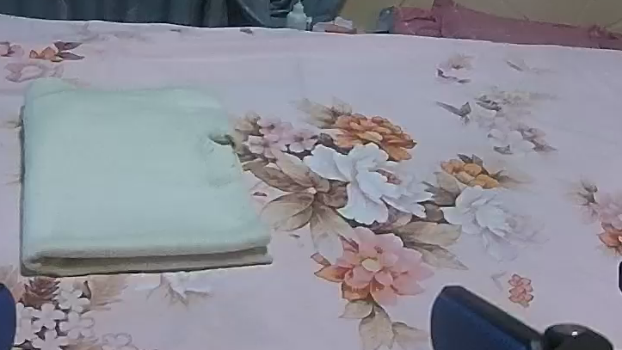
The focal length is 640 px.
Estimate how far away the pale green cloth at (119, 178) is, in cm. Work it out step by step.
Real span ≈ 18.3 cm
Endpoints: (21, 178), (246, 178)
Span in pixels = 246 − 21 = 225 px
Distance = focal length × real span ÷ span in pixels = 640 × 18.3 ÷ 225 = 52.1 cm
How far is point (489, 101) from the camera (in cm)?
78.7
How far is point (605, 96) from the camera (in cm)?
84.3
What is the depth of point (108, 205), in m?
0.474
